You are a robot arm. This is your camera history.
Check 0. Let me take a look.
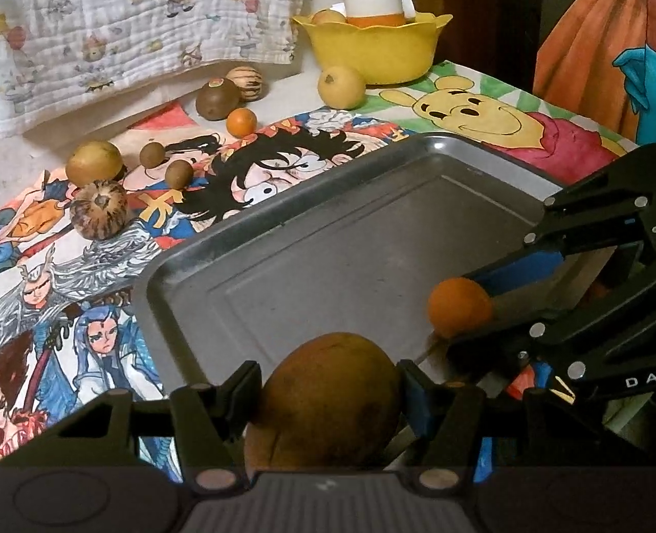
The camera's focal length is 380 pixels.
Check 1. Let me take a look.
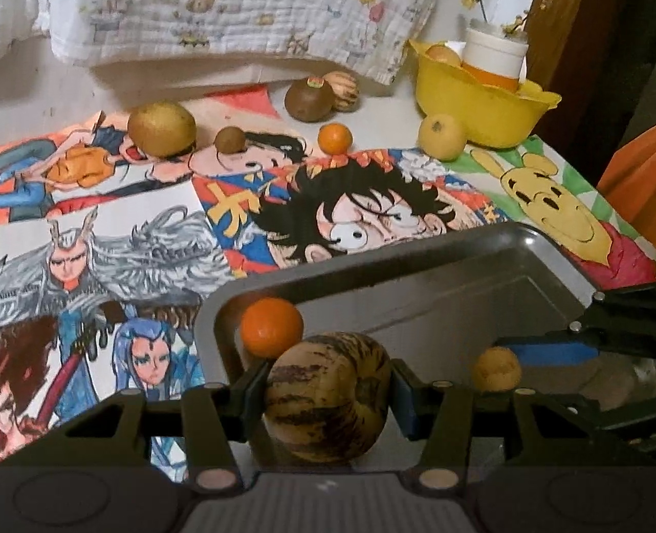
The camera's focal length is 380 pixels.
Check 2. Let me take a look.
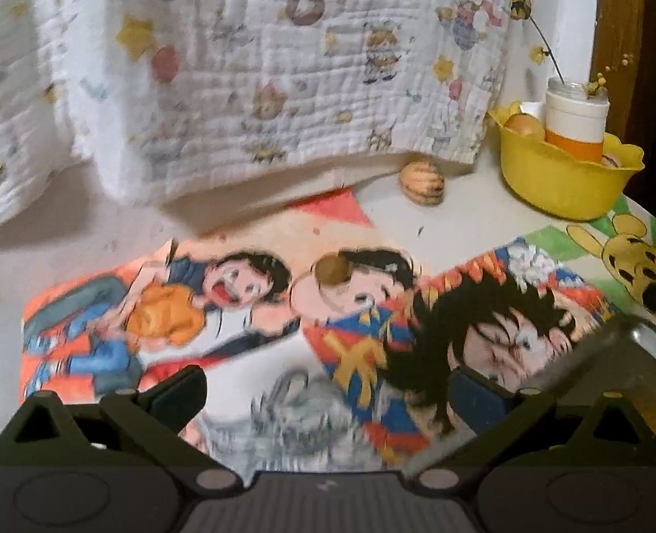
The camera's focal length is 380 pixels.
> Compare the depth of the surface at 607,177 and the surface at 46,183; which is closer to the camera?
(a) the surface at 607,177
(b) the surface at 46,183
b
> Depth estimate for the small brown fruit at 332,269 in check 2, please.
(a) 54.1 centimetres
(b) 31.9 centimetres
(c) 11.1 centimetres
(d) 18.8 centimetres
b
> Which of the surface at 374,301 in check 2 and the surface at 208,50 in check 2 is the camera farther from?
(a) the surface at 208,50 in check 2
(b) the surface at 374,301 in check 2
b
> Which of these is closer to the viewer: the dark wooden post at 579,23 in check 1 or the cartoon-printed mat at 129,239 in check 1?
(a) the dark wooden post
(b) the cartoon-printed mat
b
